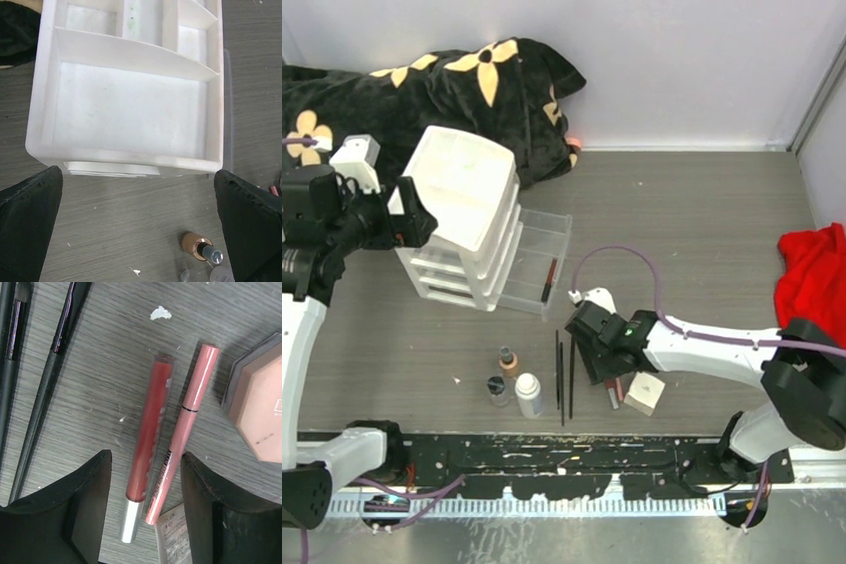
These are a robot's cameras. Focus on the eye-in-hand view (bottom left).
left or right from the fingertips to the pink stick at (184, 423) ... right
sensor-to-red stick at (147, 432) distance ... 6 inches
